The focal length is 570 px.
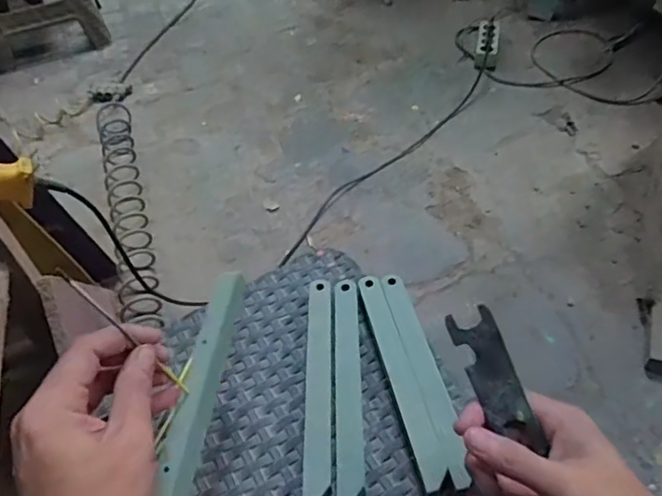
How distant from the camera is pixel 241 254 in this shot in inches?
49.72

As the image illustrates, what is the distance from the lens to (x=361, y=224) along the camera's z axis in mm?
1288

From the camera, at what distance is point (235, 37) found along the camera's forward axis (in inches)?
77.34

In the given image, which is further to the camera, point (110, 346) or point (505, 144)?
point (505, 144)

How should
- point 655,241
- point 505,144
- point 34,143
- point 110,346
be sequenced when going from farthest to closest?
1. point 34,143
2. point 505,144
3. point 655,241
4. point 110,346

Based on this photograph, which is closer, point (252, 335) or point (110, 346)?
point (110, 346)

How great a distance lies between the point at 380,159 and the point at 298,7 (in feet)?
3.049

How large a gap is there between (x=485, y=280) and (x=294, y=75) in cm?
98.6

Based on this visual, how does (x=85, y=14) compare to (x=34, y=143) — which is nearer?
(x=34, y=143)

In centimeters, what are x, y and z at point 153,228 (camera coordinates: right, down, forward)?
(-40.8, -4.3, 131.5)

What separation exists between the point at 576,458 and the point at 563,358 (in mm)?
762

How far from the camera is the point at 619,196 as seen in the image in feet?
4.056

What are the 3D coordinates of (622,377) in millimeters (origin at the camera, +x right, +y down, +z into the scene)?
(505, 224, 971)

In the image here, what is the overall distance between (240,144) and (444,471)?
1.269 metres

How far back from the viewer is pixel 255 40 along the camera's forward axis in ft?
6.385

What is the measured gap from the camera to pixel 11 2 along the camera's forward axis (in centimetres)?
232.5

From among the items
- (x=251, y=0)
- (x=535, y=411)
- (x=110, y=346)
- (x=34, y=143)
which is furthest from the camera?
(x=251, y=0)

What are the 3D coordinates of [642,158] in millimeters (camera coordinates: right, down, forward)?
(728, -210, 1323)

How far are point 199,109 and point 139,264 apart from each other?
2.026ft

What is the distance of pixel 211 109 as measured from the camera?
1.664 metres

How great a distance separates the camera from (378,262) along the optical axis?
1.216 m

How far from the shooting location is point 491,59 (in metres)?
1.662

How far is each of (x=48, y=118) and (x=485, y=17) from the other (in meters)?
1.376
